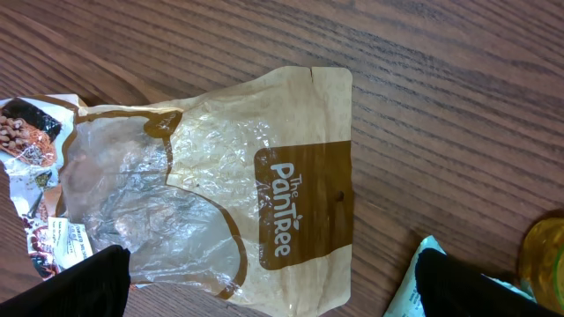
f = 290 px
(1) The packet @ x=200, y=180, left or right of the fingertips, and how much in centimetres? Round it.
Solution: 4 centimetres to the left
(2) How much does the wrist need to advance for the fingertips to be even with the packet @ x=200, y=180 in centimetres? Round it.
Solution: 6 centimetres
